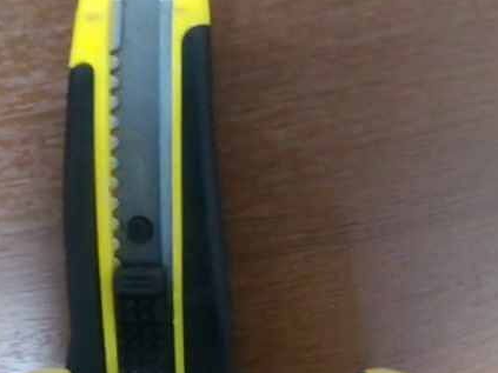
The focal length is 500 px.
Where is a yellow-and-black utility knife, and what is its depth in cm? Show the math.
Location: (144, 222)
Opposite edges: (64, 154), (214, 151)
Apparent span = √((214 − 64)² + (154 − 151)²) = 150 px
Actual span ≈ 3.0 cm
Depth = focal length × actual span ÷ apparent span = 500 × 3.0 ÷ 150 = 10.0 cm
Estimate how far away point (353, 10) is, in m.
0.114
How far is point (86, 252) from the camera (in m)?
0.093
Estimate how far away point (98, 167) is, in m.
0.096
